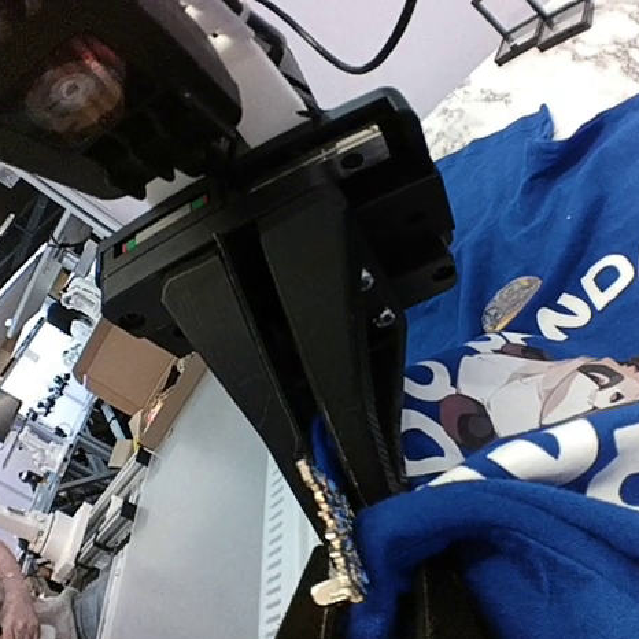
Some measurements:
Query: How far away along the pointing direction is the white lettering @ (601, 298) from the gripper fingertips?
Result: around 136 millimetres
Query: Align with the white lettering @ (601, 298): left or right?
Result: right
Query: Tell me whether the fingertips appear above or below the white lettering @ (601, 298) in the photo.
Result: below
